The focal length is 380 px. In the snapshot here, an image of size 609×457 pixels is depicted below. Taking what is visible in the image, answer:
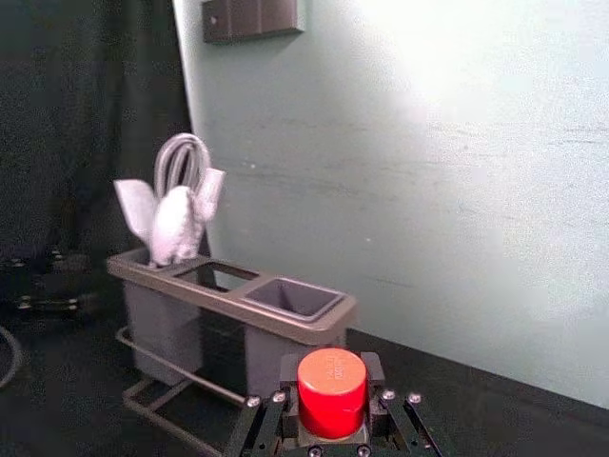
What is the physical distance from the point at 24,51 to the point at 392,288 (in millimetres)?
882

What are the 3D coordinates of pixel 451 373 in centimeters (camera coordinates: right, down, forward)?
(17.8, 17.4, 44.9)

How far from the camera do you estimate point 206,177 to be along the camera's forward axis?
33.9 centimetres

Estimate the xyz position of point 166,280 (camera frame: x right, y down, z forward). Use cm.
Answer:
(-11.2, 4.2, 30.5)

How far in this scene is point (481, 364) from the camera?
0.774 m

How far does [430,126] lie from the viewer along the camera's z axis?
27.63 inches

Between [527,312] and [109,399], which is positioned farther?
[527,312]

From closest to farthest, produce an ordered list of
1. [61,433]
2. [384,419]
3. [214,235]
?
1. [384,419]
2. [61,433]
3. [214,235]

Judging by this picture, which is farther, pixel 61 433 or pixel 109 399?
pixel 109 399

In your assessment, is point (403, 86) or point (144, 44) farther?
point (144, 44)

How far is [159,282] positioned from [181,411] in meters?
0.161

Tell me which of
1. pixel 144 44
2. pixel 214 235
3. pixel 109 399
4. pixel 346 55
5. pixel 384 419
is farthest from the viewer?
pixel 214 235

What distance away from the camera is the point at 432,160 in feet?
2.354

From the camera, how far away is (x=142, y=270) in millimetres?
324

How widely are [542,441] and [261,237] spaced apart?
2.471ft

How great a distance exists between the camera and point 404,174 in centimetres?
75.3

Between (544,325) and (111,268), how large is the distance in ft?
2.389

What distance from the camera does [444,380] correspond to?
0.438 metres

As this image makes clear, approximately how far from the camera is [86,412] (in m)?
0.374

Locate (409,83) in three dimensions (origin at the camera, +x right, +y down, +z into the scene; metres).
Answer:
(0.198, -0.274, 0.700)

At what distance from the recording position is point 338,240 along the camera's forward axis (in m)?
0.877

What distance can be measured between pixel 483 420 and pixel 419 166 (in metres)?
0.478

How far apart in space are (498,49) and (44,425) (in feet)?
2.598
